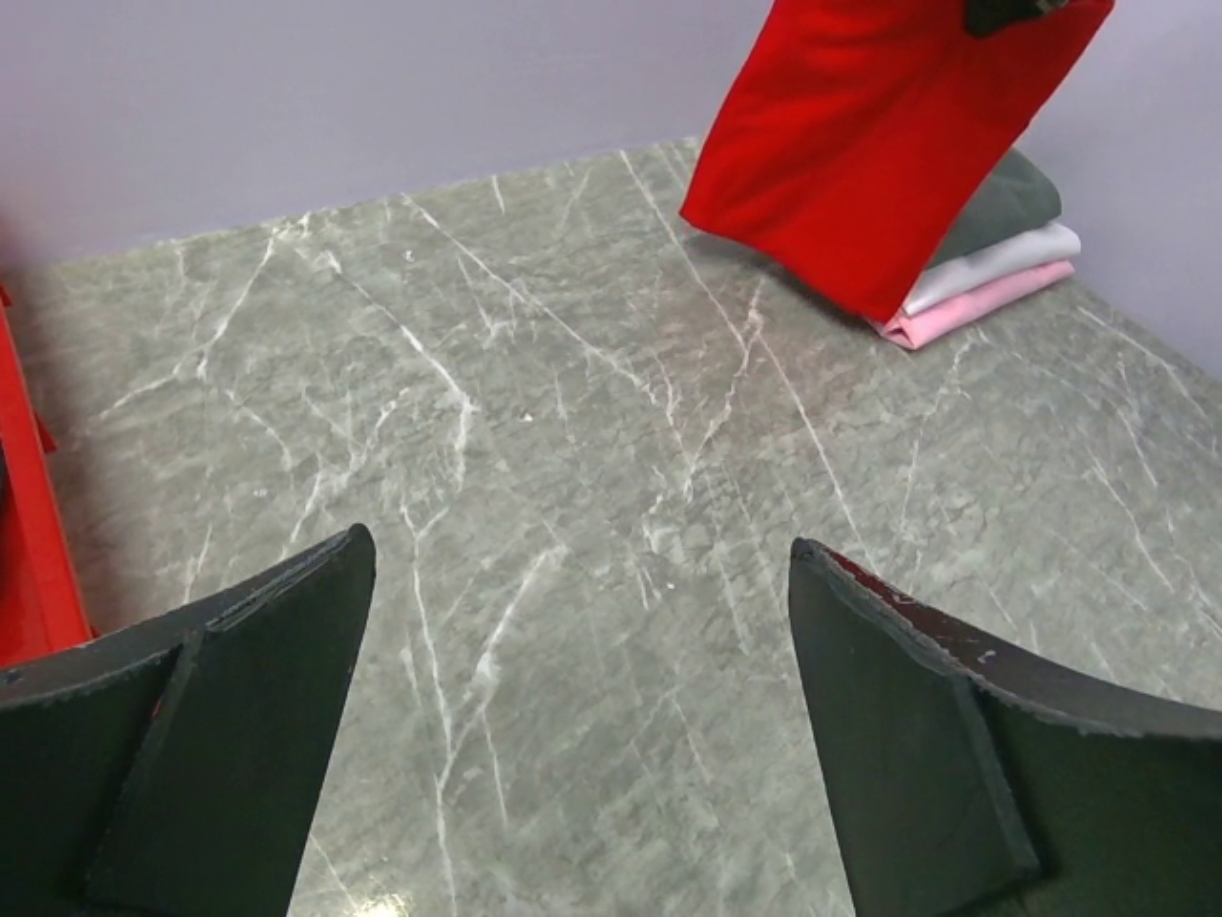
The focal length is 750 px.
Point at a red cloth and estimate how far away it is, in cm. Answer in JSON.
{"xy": [867, 115], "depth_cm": 53.7}
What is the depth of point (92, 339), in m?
0.512
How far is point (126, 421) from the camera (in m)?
0.473
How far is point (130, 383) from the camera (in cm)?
49.3
